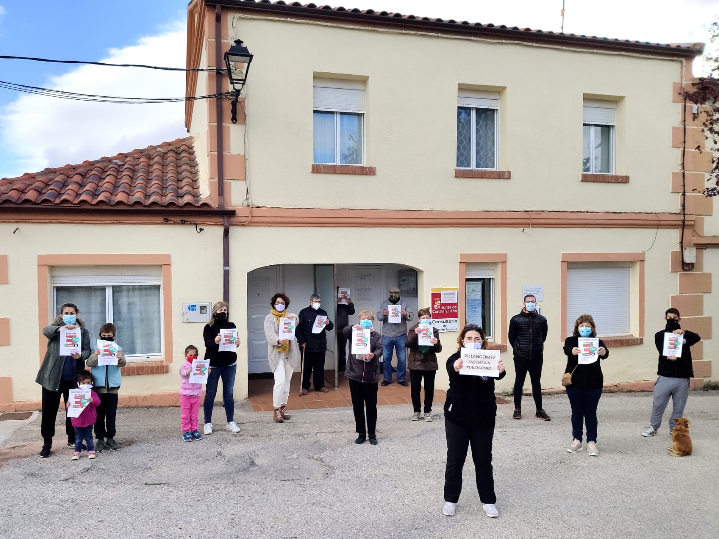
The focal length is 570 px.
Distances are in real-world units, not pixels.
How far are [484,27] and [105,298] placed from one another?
25.5ft

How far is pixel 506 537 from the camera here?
15.4ft

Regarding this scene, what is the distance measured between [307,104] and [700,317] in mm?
8613

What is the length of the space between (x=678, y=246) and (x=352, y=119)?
6.81 meters

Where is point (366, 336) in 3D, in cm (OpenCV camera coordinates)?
(8, 84, 714)

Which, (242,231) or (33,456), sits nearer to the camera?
(33,456)

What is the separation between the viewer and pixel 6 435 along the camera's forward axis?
7.23 metres

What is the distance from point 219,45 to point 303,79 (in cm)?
139

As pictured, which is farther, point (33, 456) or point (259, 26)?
point (259, 26)

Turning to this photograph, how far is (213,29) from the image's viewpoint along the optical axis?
354 inches

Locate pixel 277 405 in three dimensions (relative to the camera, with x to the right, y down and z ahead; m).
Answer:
(-1.15, 1.91, 8.03)

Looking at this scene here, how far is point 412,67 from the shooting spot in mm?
9829

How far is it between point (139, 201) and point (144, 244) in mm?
658

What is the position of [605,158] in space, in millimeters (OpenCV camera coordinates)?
(4801, -2159, 11205)

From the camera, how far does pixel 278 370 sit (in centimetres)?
791

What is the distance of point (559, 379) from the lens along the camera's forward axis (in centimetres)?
1051

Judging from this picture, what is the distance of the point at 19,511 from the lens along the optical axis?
198 inches

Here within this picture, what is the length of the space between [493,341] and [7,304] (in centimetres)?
785

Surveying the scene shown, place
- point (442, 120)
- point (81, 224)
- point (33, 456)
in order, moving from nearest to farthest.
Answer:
point (33, 456) → point (81, 224) → point (442, 120)

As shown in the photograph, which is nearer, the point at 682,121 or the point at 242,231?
the point at 242,231

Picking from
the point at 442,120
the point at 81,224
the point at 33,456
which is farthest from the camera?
the point at 442,120

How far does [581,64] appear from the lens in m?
10.7

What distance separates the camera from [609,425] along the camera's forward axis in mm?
8306
